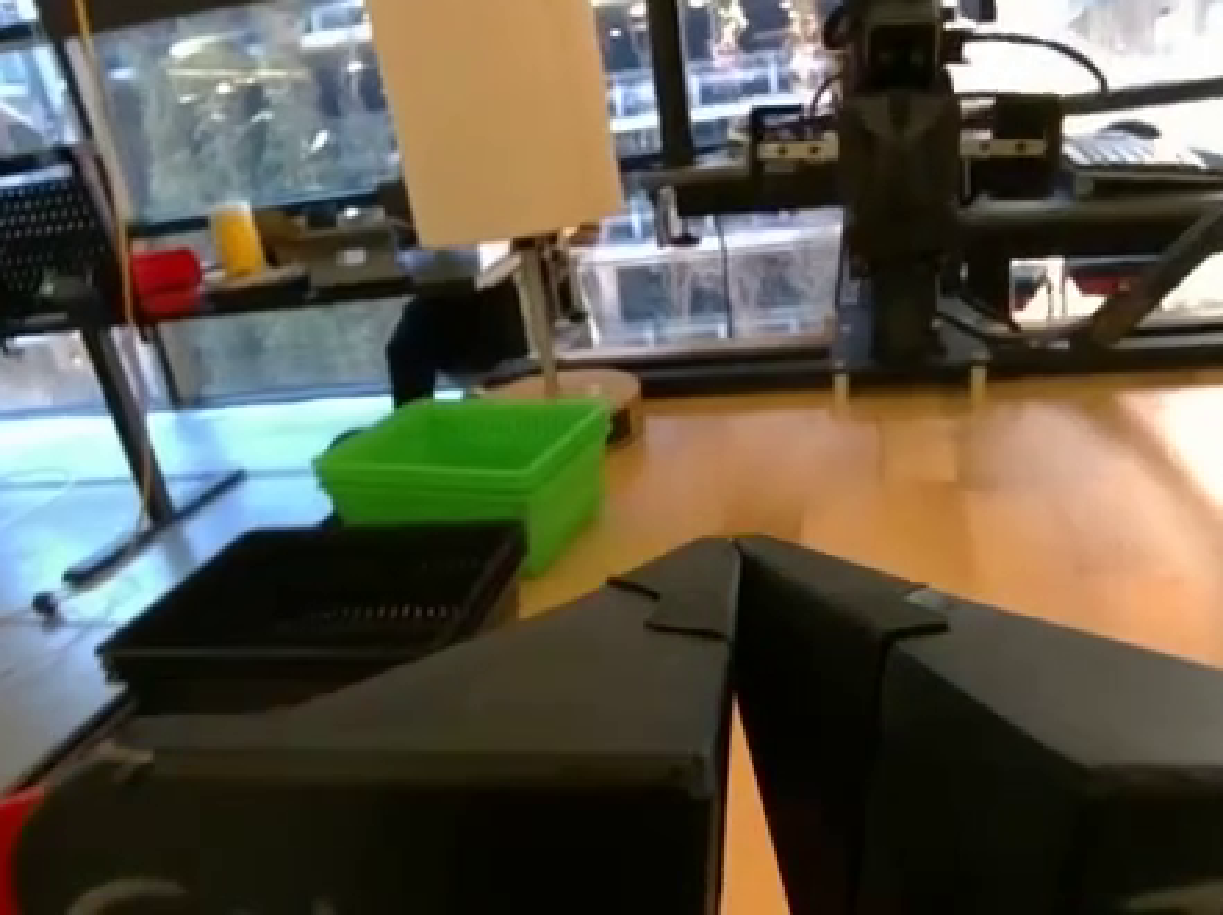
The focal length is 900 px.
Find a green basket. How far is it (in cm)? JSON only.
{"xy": [400, 486], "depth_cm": 50.7}
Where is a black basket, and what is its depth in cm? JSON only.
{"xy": [325, 605], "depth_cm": 46.0}
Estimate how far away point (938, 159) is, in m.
0.52
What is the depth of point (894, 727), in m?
0.06
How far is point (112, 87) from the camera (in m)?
3.71
